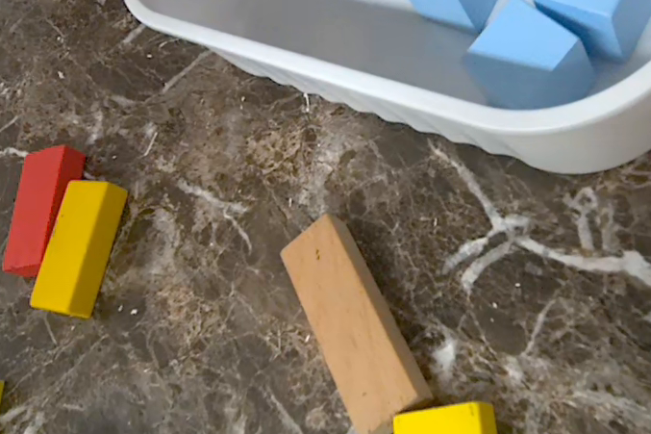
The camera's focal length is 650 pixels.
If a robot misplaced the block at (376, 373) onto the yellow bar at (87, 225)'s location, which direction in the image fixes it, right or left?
right
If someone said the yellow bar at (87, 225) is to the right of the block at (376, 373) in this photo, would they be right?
no
